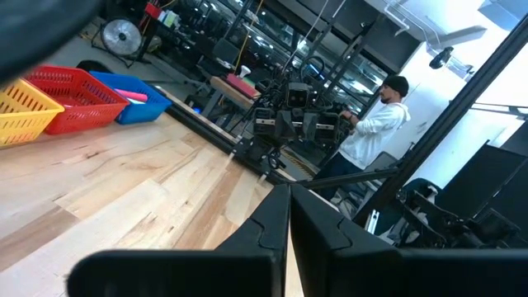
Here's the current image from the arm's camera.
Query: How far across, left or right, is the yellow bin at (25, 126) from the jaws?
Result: 295 millimeters to the left
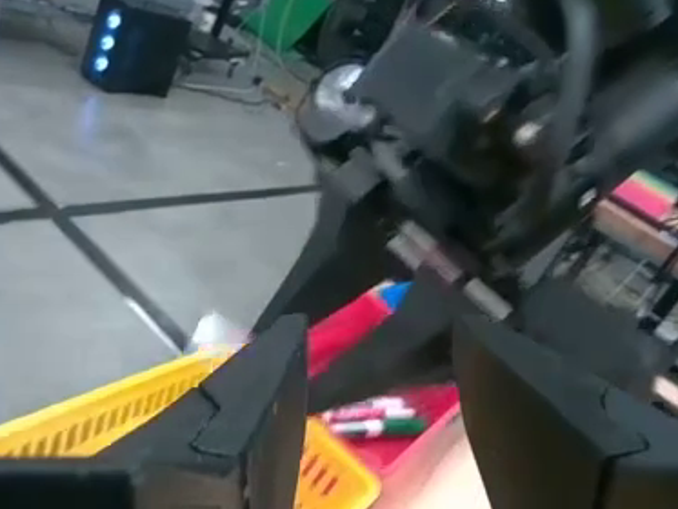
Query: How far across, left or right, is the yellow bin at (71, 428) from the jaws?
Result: 122 millimeters to the left
